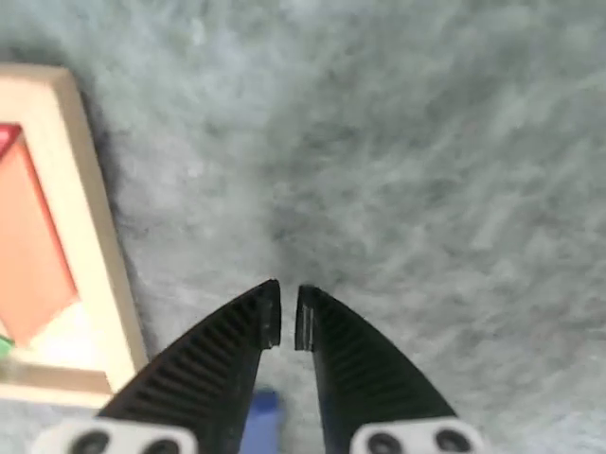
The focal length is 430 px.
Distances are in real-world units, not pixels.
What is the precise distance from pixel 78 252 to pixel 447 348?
0.361 feet

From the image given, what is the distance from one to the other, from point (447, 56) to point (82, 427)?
9.4cm

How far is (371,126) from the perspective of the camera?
0.092 m

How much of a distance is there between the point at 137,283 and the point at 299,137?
0.069 m

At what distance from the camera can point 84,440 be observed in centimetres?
7.0

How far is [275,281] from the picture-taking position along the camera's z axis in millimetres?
119

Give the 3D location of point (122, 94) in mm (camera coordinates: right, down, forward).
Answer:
(-41, -29, 92)

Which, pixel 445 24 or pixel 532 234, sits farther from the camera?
pixel 532 234

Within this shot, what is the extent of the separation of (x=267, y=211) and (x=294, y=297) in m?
0.031

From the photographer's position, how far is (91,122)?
0.096 meters

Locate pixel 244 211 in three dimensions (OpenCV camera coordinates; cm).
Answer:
(-1.7, -0.4, 10.8)

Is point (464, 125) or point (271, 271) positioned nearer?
point (464, 125)

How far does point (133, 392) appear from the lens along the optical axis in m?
0.083

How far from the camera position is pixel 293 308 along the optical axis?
0.128 metres

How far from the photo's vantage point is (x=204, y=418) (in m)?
0.080

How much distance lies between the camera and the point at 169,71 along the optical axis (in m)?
0.088

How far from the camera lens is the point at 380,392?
0.285ft

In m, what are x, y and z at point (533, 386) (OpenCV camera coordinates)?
(0.074, 0.054, 0.144)

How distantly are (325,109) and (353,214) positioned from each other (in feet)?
0.092

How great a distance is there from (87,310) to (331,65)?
0.314 feet
